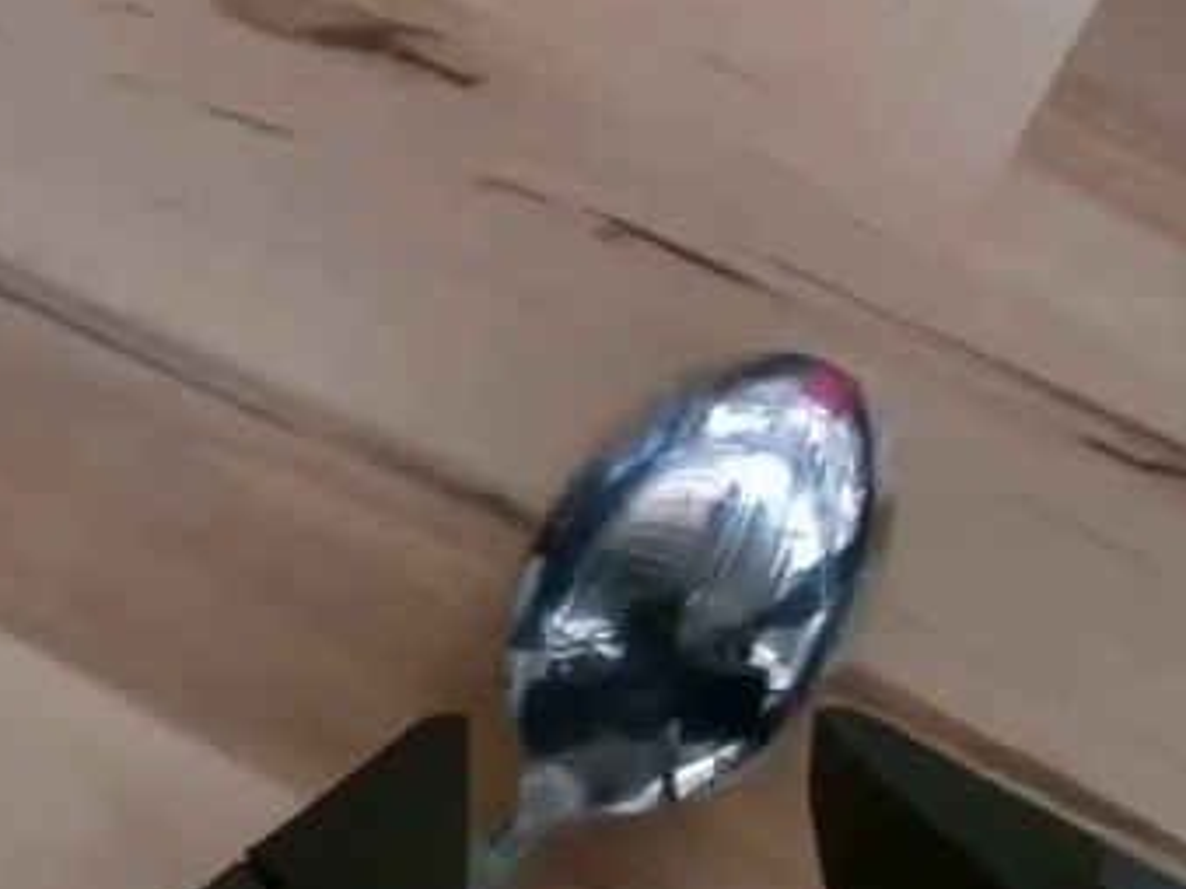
* **width across the silver-bowled spoon:** 3.5 cm
* **max dimension of the silver-bowled spoon:** 5.9 cm
